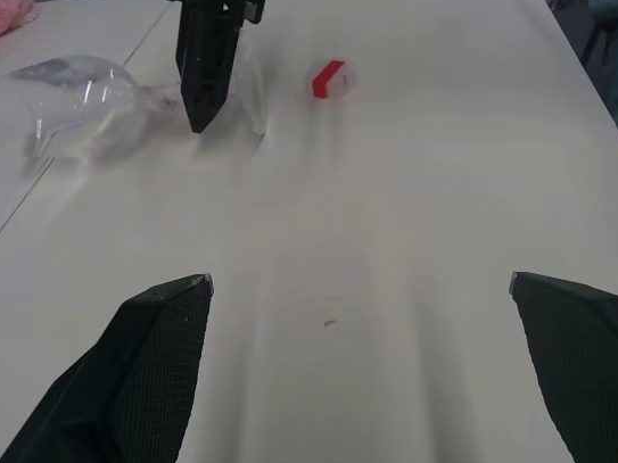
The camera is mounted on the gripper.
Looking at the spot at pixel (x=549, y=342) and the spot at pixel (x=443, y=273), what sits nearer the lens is the spot at pixel (x=549, y=342).
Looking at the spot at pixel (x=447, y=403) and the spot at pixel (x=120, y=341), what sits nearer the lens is the spot at pixel (x=120, y=341).
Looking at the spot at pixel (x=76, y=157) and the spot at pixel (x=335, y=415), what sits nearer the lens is the spot at pixel (x=335, y=415).
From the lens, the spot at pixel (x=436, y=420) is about 17.0 centimeters away.
